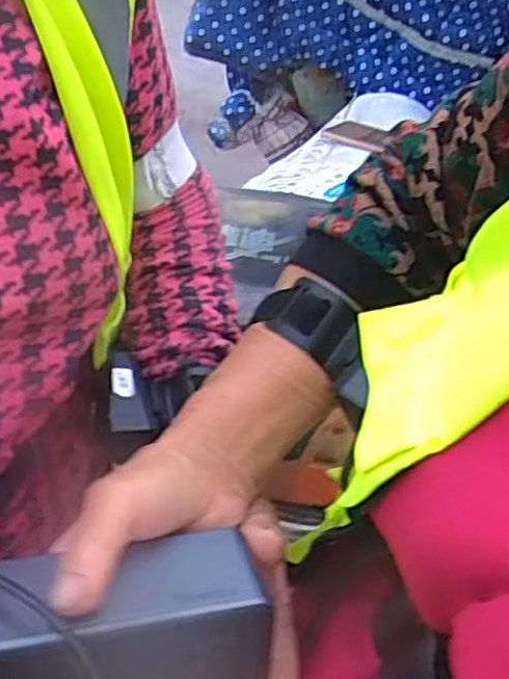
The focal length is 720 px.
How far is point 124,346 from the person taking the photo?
1.582 ft

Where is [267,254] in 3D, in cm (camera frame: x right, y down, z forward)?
(1.4, -9.3, 77.3)

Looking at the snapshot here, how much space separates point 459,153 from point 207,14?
127.5 cm

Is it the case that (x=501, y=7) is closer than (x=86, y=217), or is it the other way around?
(x=86, y=217)

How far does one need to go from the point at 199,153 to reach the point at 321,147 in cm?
146.2

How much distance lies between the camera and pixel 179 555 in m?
0.325

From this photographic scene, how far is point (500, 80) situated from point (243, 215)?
1.568 feet

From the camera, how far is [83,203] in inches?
14.54

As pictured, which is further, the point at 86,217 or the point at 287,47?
the point at 287,47

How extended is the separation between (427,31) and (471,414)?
136.6 cm

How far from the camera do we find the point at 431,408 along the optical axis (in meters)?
0.263

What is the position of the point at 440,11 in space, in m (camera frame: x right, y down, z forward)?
(0.371, -0.649, 1.383)

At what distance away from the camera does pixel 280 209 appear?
772 mm

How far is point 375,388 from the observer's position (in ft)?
1.017

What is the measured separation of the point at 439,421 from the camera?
25.8 cm

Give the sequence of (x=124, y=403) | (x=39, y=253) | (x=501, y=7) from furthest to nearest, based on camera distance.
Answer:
1. (x=501, y=7)
2. (x=124, y=403)
3. (x=39, y=253)

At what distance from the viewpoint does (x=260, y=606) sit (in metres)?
0.309

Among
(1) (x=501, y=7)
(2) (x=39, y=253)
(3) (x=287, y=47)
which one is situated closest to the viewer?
(2) (x=39, y=253)

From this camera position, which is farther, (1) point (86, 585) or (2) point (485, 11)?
(2) point (485, 11)

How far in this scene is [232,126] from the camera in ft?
5.604

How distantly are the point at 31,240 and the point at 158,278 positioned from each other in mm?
140

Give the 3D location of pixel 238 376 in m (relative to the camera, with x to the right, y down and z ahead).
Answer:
(-0.009, 0.019, 0.375)

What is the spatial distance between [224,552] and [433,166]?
0.212m
